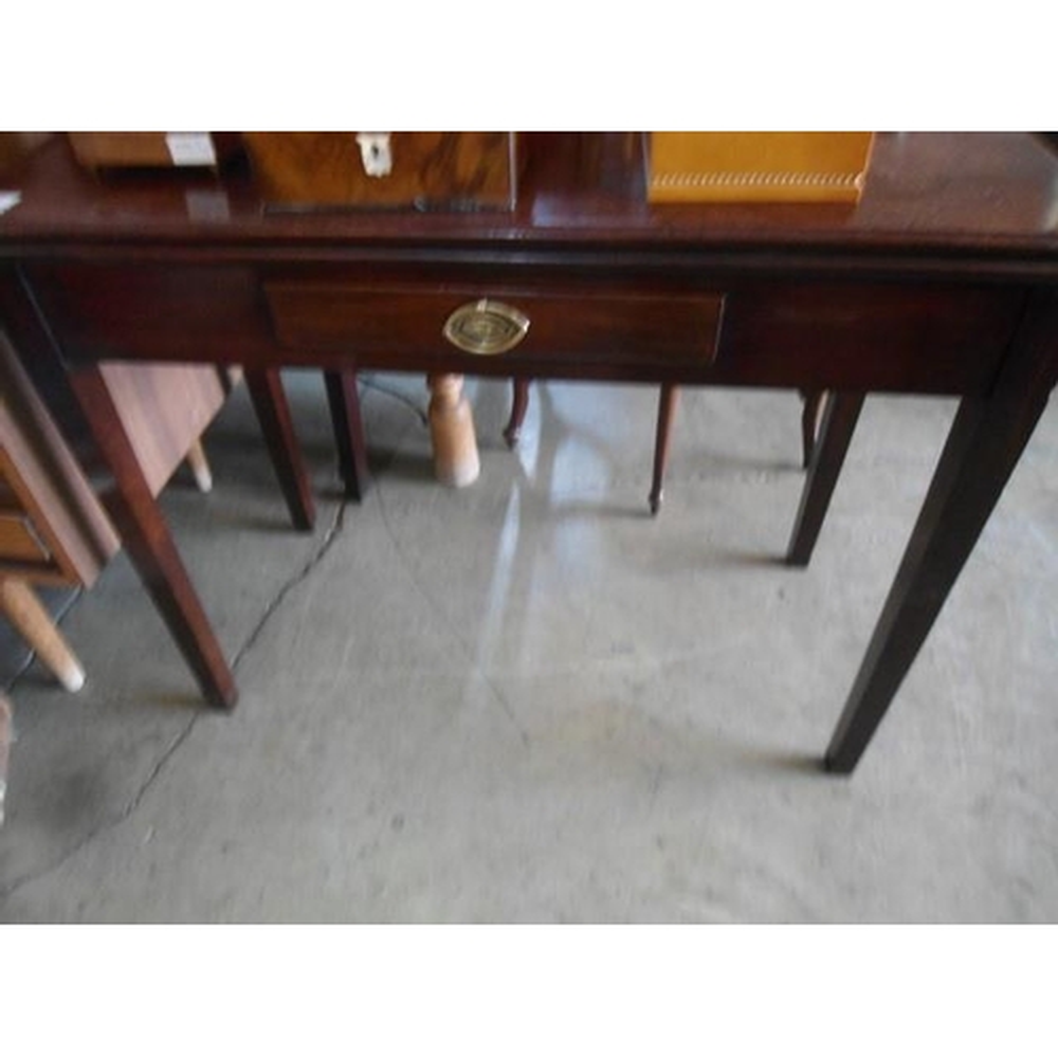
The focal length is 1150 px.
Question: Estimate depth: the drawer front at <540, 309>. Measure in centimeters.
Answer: Looks like 109.9 cm.

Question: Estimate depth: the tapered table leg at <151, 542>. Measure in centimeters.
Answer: Looks like 142.0 cm.

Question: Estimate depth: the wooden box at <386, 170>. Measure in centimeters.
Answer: Looks like 106.6 cm.

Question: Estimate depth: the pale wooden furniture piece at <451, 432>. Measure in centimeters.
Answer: Looks like 202.9 cm.

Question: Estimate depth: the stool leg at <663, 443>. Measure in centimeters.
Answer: Looks like 190.9 cm.

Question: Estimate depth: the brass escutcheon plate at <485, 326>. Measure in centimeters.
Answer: Looks like 111.8 cm.

